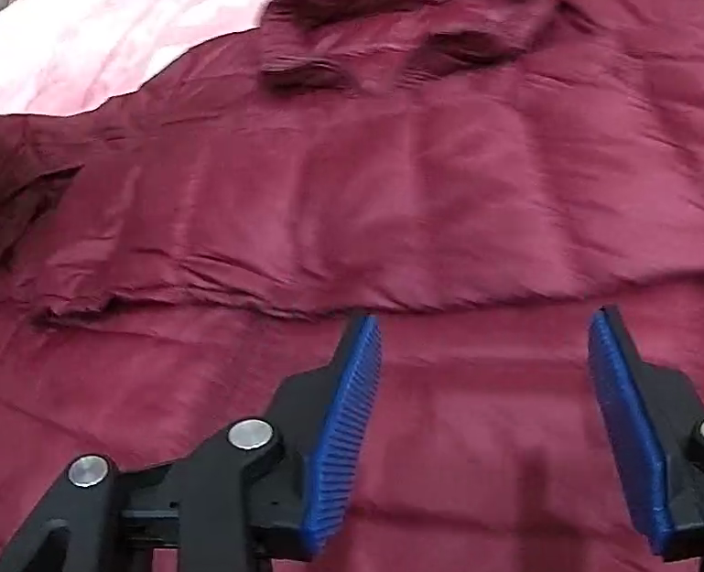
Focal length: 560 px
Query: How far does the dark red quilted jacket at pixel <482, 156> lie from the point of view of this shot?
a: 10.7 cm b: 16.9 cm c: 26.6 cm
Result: c
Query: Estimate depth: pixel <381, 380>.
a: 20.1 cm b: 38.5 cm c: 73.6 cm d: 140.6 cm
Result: a
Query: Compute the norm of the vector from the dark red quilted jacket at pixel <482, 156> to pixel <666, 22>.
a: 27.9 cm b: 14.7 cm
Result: b
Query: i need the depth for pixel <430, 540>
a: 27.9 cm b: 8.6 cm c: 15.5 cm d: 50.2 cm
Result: c
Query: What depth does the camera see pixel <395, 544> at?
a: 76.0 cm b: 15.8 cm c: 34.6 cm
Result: b
